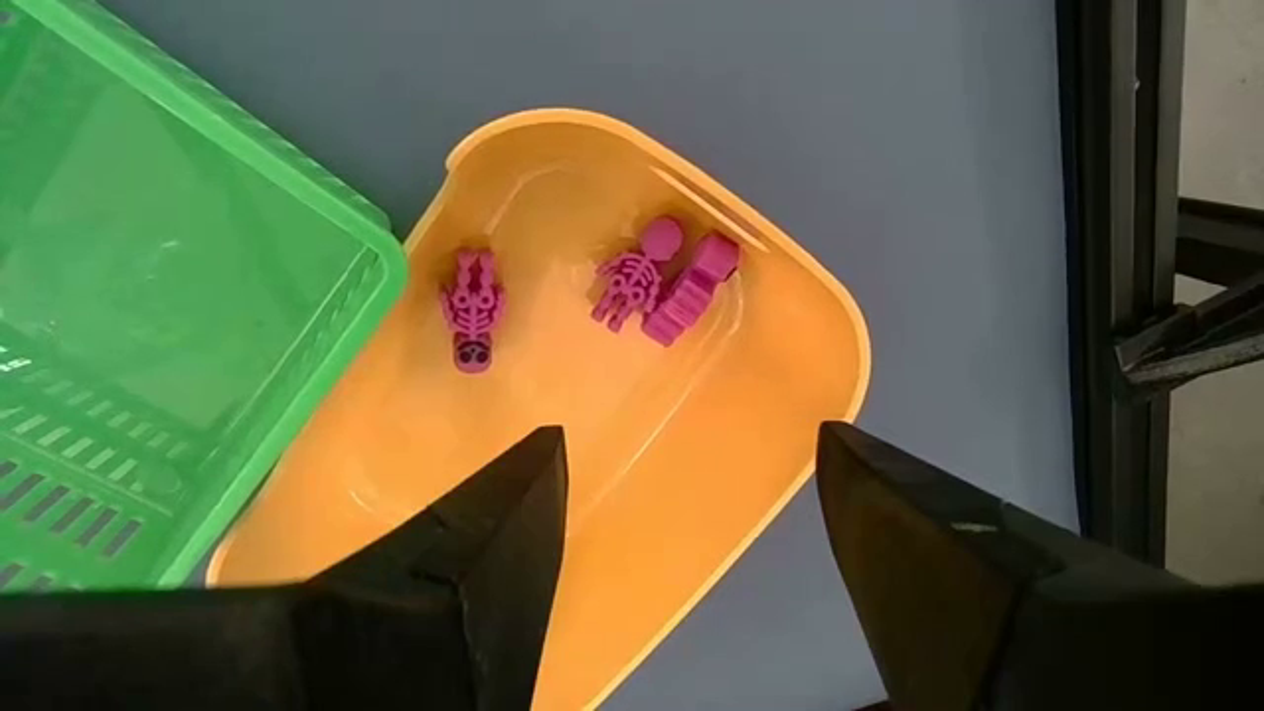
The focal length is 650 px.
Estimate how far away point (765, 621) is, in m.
0.248
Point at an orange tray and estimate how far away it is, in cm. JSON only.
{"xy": [692, 417], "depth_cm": 19.7}
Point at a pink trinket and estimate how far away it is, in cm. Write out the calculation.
Location: (634, 275)
Opposite edges: (593, 318), (681, 237)
Span in the image = √((681 - 593)² + (318 - 237)²) = 120 px
Actual span ≈ 3.3 cm
Distance from the camera = focal length × actual span / span in the image = 650 × 3.3 / 120 = 17.9 cm
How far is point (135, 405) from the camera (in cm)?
18.8
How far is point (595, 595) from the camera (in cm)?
19.4
